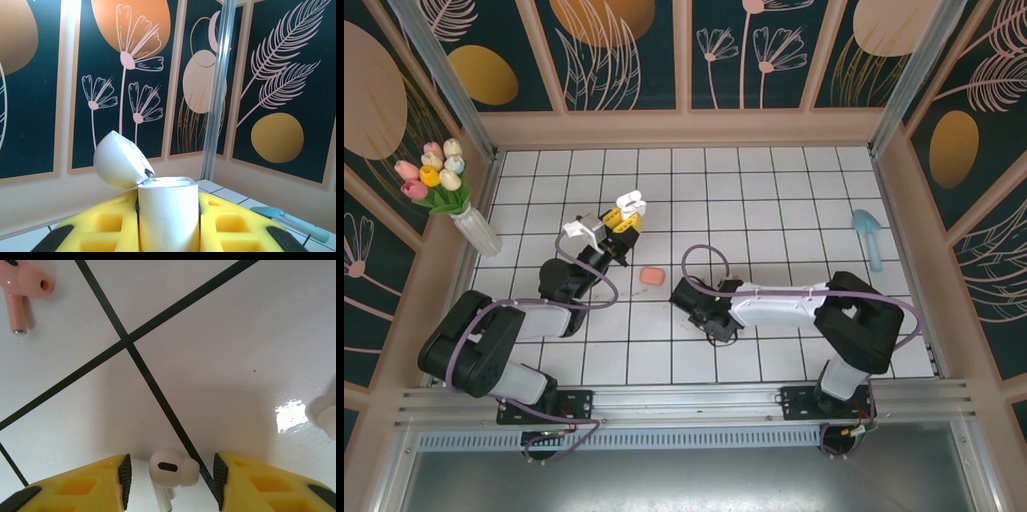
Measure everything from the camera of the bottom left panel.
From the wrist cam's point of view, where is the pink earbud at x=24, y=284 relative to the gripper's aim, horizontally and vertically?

Left: 0.060 metres, up: 0.073 metres

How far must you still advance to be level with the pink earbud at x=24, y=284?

0.025 metres

